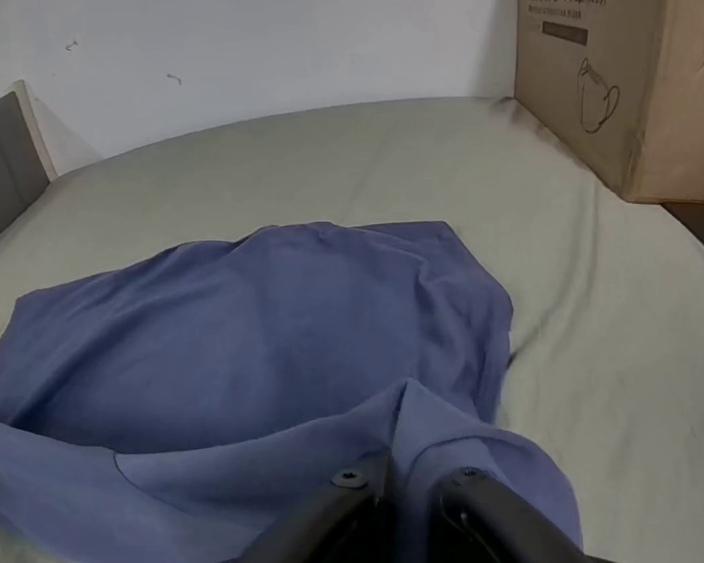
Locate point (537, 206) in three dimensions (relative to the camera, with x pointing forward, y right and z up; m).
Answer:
(0.443, 0.236, 0.099)

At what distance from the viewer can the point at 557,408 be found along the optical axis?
0.237 meters

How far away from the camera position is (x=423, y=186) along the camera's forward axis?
20.25 inches

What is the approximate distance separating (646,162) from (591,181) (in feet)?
0.322

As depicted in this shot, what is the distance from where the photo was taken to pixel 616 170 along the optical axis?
17.89 inches

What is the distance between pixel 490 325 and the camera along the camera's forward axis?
29.0 cm

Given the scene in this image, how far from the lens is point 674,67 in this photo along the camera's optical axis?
0.302 meters

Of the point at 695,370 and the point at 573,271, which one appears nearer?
the point at 695,370

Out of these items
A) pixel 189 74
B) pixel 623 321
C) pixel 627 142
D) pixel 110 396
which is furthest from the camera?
pixel 189 74

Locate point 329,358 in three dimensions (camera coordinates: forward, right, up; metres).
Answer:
(0.301, -0.019, -0.062)

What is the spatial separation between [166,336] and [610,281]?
44.8 cm

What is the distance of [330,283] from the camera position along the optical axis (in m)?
0.359

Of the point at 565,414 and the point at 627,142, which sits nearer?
the point at 565,414

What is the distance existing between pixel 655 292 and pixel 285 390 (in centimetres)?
36.4

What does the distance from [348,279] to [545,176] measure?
36.2 cm

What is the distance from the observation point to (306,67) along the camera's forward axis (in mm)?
898

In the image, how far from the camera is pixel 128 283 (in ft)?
1.426

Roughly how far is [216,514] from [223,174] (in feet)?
1.952

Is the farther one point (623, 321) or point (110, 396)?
point (110, 396)

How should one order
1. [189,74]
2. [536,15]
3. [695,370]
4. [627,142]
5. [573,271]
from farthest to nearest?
1. [189,74]
2. [536,15]
3. [627,142]
4. [573,271]
5. [695,370]

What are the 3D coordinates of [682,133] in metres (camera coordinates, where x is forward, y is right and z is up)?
(0.354, 0.438, 0.210)

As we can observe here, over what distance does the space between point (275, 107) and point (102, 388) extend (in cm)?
87.5

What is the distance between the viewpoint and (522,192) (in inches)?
18.67
